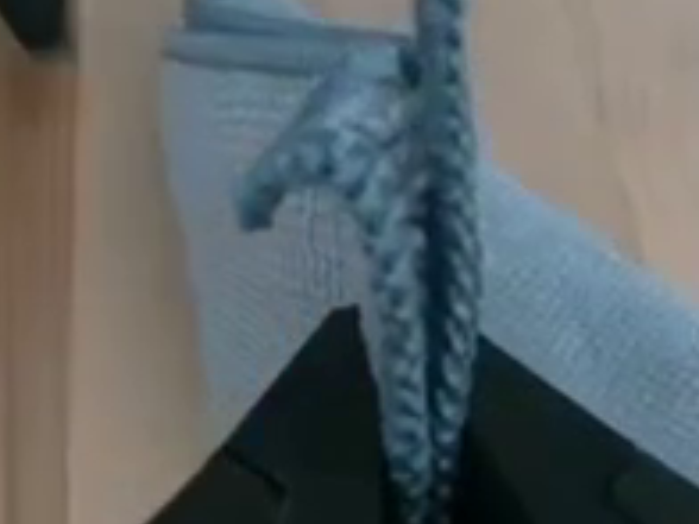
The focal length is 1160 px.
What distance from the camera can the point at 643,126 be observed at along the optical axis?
0.689 ft

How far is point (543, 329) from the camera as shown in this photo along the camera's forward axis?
0.571 feet

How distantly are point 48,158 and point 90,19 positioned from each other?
0.03 meters

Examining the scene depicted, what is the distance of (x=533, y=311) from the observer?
0.574 feet

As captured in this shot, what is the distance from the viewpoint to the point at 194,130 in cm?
18.5

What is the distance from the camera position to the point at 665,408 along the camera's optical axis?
16.9 cm

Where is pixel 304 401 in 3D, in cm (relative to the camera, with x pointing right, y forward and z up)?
(-0.3, 8.4, -1.0)

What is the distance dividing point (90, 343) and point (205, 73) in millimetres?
47

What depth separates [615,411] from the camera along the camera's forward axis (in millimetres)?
169

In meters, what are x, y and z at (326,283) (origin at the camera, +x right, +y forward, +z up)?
(-0.004, 0.162, -0.003)

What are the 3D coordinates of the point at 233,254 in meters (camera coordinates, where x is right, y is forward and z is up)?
(-0.018, 0.174, 0.001)

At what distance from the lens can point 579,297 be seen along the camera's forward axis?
0.581 feet

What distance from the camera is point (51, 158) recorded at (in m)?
0.20

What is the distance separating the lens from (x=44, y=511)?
6.46 inches

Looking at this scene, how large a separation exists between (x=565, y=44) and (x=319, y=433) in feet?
0.51

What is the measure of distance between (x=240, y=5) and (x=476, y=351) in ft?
0.40

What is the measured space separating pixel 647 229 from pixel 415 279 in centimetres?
10.7

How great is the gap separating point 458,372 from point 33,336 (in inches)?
4.07
